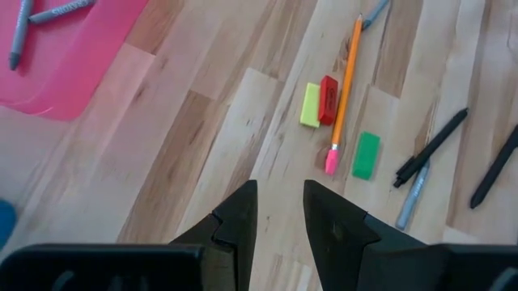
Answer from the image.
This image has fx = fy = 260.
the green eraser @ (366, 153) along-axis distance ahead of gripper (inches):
6.5
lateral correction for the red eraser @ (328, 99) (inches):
right: 2.3
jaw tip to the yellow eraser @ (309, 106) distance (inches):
7.4
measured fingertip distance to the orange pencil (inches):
8.8
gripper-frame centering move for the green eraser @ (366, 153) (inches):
right: 4.0; down: 1.8
